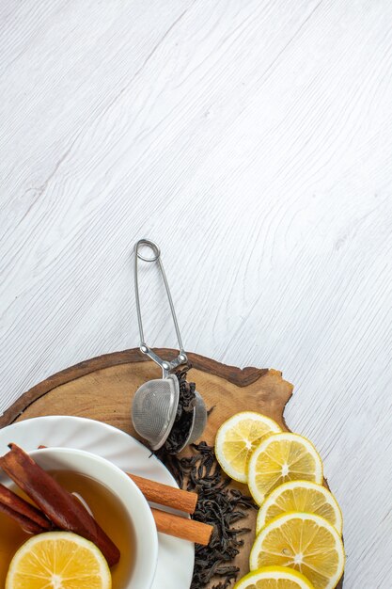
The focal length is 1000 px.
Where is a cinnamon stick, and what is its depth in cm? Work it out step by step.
Position in the image: (164, 494)
Endpoints: (39, 447), (195, 505)
Size in pixels = √((195 − 39)² + (505 − 447)²) = 166 px
True size ≈ 10.4 cm
Depth = focal length × true size ÷ size in pixels = 1000 × 10.4 ÷ 166 = 62.7 cm
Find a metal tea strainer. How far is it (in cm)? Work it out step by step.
Position in the image: (167, 386)
Endpoints: (147, 239), (179, 450)
Size in pixels = √((179 − 147)² + (450 − 239)²) = 213 px
True size ≈ 13.9 cm
Depth = focal length × true size ÷ size in pixels = 1000 × 13.9 ÷ 213 = 65.3 cm
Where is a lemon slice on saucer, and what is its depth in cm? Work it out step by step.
Position in the image: (58, 564)
Endpoints: (10, 564), (106, 564)
Size in pixels = 106 − 10 = 96 px
True size ≈ 5.6 cm
Depth = focal length × true size ÷ size in pixels = 1000 × 5.6 ÷ 96 = 58.3 cm
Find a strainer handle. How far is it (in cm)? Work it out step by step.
Position in the image: (143, 343)
Endpoints: (143, 239), (167, 374)
Size in pixels = √((167 − 143)² + (374 − 239)²) = 137 px
True size ≈ 9.3 cm
Depth = focal length × true size ÷ size in pixels = 1000 × 9.3 ÷ 137 = 67.9 cm
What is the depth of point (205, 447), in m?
0.67
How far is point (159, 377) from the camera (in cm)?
67.5
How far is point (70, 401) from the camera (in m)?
0.66
